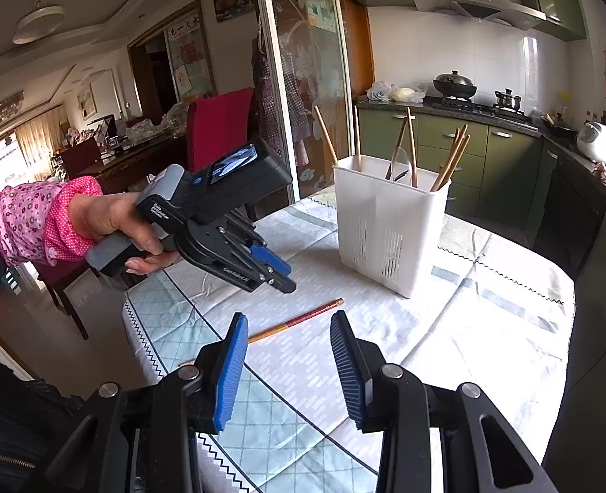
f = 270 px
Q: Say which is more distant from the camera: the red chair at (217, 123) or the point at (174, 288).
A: The red chair at (217, 123).
